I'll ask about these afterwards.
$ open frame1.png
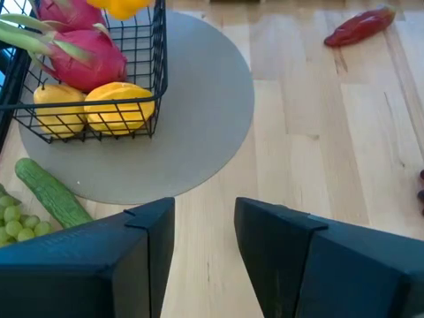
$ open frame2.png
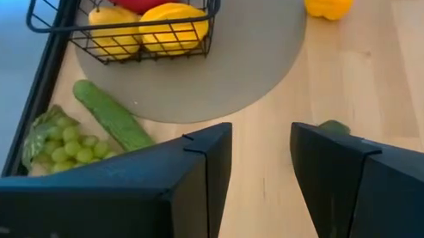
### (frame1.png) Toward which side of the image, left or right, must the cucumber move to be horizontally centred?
right

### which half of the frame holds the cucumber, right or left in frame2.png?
left

